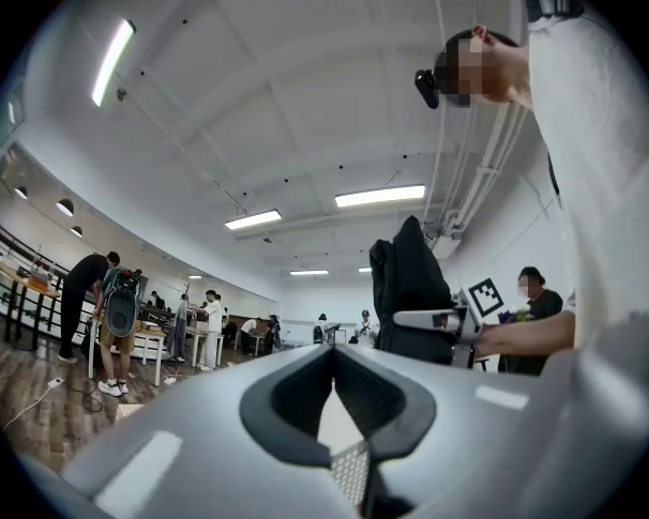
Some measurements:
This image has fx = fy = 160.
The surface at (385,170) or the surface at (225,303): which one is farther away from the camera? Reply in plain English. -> Of the surface at (385,170) and the surface at (225,303), the one farther from the camera is the surface at (225,303).
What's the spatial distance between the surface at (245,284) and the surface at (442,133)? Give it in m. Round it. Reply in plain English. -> Straight-line distance, the surface at (245,284) to the surface at (442,133): 5.2 m.
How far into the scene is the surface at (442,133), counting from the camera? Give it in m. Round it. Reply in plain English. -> The camera sees the surface at (442,133) at a depth of 1.2 m.
